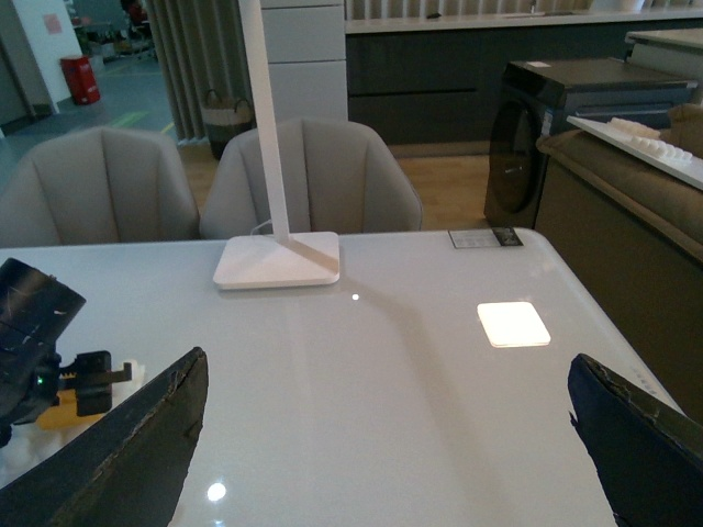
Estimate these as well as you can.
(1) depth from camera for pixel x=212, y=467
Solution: 47.0 cm.
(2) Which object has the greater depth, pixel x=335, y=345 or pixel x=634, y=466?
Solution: Pixel x=335, y=345.
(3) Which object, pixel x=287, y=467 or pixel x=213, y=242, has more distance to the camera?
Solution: Pixel x=213, y=242.
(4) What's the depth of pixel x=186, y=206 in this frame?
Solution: 99.8 cm.
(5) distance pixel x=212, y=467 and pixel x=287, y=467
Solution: 8.1 cm.
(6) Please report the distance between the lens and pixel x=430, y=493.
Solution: 44.3 cm.
